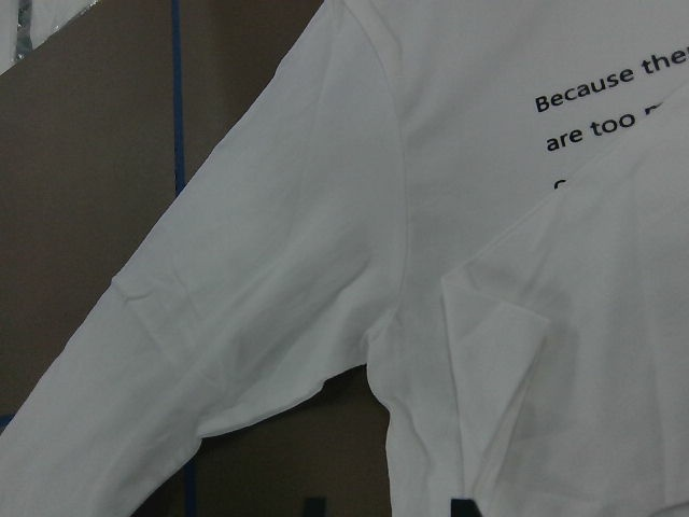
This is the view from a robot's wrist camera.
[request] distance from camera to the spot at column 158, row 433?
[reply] Around 34.8 centimeters.
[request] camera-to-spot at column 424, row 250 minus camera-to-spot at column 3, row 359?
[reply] Around -18.7 centimeters.
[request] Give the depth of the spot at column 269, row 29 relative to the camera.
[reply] Around 37.5 centimeters.
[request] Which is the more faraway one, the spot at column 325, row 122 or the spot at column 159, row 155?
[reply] The spot at column 159, row 155.
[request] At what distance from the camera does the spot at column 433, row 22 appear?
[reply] Around 30.4 centimeters.
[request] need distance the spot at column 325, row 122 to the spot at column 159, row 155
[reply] Around 16.1 centimeters.
